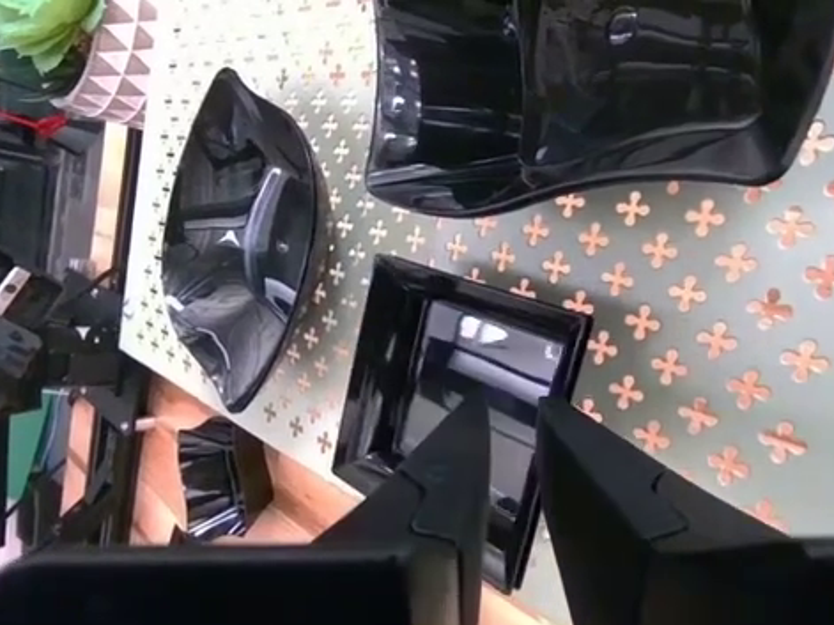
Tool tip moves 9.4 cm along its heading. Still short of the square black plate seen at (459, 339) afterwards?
Nope
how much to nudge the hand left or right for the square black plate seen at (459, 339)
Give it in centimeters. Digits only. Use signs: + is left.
1.1
